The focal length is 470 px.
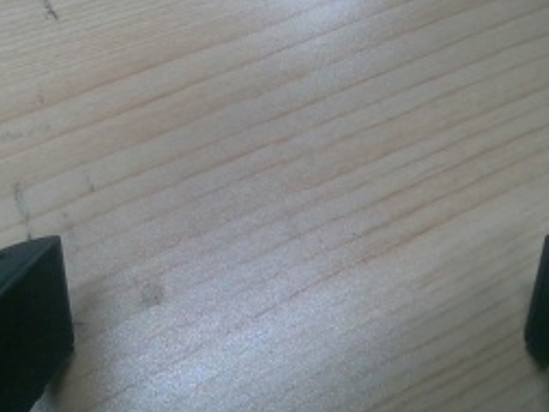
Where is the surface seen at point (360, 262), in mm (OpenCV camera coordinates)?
(19, 13, 106)

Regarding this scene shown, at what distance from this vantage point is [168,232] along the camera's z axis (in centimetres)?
10.7

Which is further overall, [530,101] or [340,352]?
[530,101]

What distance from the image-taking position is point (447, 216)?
113mm

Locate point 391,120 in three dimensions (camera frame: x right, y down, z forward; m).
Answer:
(0.030, -0.022, 0.125)

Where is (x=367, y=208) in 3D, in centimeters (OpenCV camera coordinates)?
(2.2, 0.1, 11.3)

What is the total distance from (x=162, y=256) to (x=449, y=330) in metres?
0.064

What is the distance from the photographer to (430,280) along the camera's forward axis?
0.105 m

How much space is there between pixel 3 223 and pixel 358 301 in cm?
8.2

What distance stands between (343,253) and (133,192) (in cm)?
5.1

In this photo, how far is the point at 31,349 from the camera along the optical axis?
0.069 metres

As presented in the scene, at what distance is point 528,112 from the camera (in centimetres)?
12.9

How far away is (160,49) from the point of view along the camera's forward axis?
0.134m

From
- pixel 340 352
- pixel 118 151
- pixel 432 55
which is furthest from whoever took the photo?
pixel 432 55

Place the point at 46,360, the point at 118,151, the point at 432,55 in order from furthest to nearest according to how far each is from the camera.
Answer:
the point at 432,55 → the point at 118,151 → the point at 46,360

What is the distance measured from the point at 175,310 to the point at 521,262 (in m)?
0.077

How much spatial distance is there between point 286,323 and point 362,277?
2.0 centimetres

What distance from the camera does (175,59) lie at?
0.433 feet

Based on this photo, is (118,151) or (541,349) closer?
(541,349)

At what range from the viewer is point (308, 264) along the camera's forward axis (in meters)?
0.105

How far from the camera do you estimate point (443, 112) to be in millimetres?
127

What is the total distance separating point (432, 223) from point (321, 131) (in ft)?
0.116

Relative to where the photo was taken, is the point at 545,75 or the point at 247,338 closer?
the point at 247,338
